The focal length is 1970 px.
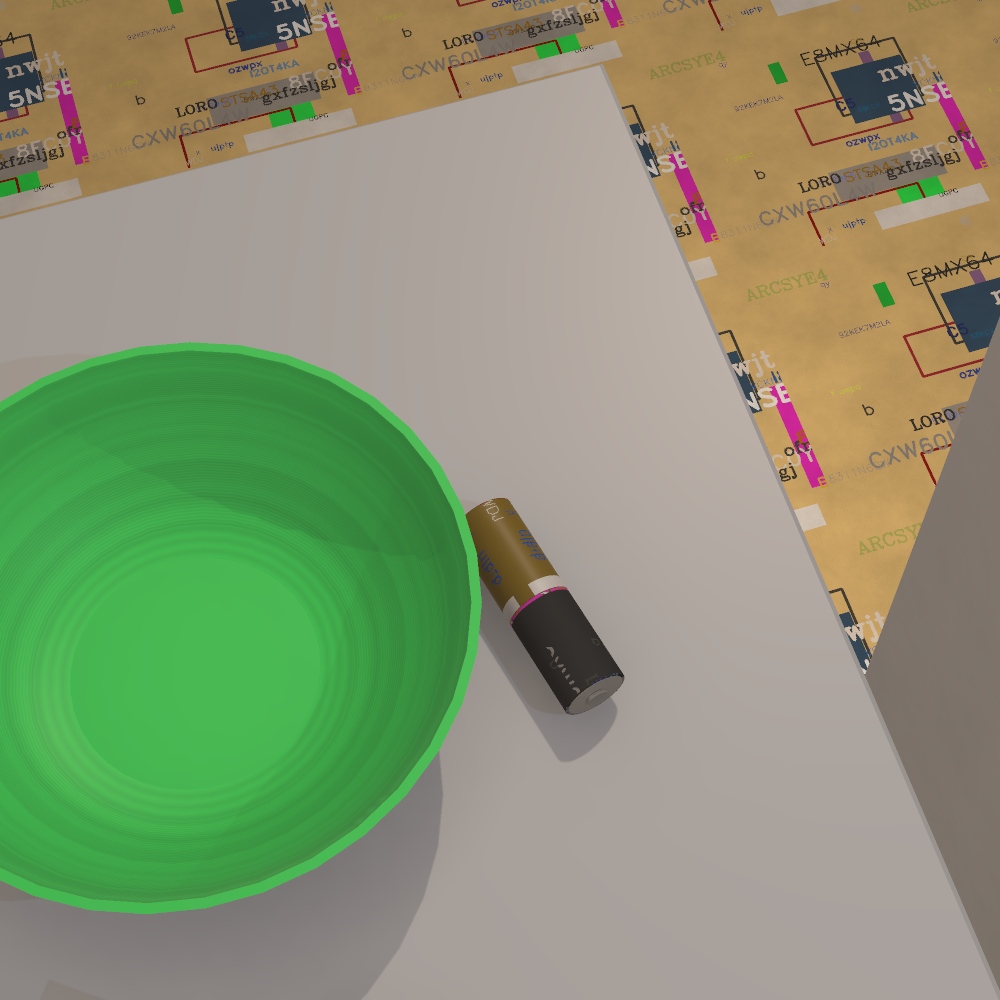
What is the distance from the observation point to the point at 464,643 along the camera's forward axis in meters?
0.565

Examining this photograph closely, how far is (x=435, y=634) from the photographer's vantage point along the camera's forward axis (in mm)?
587

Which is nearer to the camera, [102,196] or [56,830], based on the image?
[56,830]

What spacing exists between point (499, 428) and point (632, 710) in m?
0.108

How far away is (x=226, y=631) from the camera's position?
617 mm

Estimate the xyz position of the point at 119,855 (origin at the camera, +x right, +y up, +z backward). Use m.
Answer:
(-0.110, -0.103, -0.569)

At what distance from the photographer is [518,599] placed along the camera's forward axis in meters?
0.604

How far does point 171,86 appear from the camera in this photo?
6.190ft

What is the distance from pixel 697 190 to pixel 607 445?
3.960ft

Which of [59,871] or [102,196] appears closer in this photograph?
[59,871]

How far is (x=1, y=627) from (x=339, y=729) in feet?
0.361

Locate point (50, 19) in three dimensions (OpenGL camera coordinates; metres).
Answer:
(-0.440, 0.470, -1.928)

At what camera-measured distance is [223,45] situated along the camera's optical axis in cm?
190.9

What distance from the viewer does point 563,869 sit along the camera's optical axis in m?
0.584

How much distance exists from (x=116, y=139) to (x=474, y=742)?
4.490ft

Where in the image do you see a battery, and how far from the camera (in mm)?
[541,609], 600 mm

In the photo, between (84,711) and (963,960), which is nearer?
(963,960)

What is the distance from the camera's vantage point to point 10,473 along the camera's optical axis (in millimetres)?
611
